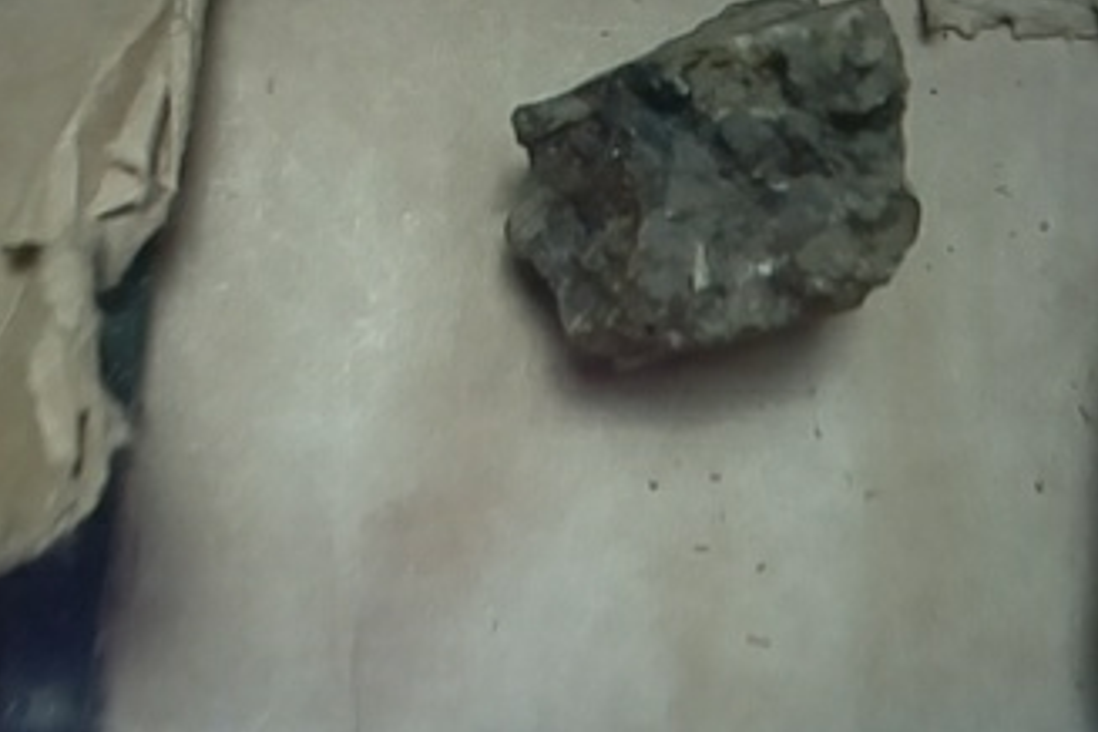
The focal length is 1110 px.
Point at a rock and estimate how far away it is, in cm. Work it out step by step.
Position in the image: (720, 199)
Opposite edges: (510, 246), (901, 122)
Apparent span = sqrt((901 - 510)^2 + (246 - 122)^2) = 410 px
True span: about 3.6 cm
Depth = focal length * true span / apparent span = 1110 * 3.6 / 410 = 9.7 cm
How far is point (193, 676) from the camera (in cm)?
10.7
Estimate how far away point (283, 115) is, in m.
0.112
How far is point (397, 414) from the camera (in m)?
0.111
